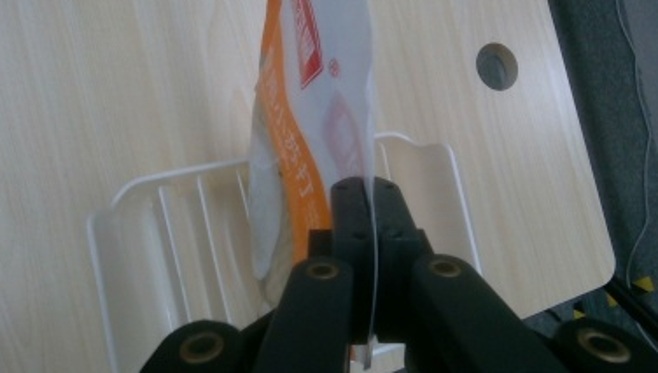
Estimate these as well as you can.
Prompt: Where in the image can you see the pouch? It may not be in the frame, in which case answer 'missing'.
Response: (315, 86)

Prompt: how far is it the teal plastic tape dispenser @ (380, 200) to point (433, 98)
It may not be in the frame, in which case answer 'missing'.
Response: missing

Prompt: Who is nearer to the camera, point (623, 86) or point (186, 307)?
Response: point (186, 307)

